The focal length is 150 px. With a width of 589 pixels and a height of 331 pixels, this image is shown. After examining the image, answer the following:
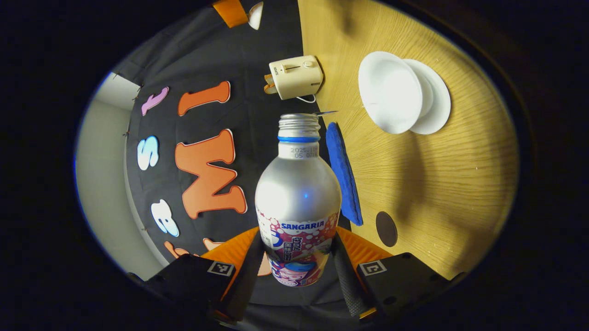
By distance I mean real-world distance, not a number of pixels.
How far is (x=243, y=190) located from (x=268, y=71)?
552 mm

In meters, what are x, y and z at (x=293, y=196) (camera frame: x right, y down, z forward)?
(0.000, 0.018, 0.086)

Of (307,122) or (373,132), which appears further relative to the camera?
(373,132)

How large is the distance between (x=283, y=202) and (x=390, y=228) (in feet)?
0.882

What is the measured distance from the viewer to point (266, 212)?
0.093 meters

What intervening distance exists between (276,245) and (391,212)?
23.7cm

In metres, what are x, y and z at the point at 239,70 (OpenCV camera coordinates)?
(-0.235, -0.475, 0.459)

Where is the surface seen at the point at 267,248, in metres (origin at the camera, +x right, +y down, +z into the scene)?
(-0.022, 0.075, 0.106)

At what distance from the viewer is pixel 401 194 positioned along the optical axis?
0.190 metres

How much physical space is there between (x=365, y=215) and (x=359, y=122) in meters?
0.276

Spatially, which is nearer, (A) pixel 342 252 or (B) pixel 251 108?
(A) pixel 342 252

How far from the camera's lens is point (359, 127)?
0.290m

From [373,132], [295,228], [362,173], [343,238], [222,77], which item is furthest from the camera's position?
[222,77]

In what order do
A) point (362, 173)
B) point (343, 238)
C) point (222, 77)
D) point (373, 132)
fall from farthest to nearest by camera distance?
point (222, 77), point (362, 173), point (373, 132), point (343, 238)

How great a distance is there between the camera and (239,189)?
50.2 cm

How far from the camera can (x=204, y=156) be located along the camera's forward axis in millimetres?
510

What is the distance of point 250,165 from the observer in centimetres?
51.8

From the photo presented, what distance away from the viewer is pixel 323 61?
1.049ft

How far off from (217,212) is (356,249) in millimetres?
545

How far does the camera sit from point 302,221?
86 millimetres

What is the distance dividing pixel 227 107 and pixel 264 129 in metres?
0.213

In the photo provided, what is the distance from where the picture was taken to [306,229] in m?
0.088

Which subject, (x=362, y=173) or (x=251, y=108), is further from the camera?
(x=251, y=108)
